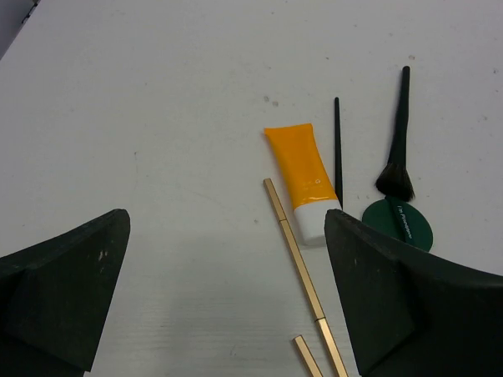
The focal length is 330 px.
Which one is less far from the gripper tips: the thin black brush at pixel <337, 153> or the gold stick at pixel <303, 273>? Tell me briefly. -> Pretty sure it's the gold stick.
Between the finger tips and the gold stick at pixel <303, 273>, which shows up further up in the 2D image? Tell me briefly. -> The finger tips are further up in the 2D image.
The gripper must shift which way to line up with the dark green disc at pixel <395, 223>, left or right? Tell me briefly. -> That's right.
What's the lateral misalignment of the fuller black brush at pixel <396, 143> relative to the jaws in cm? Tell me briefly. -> 14.6 cm to the right or so.
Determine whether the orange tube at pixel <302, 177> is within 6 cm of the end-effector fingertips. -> no
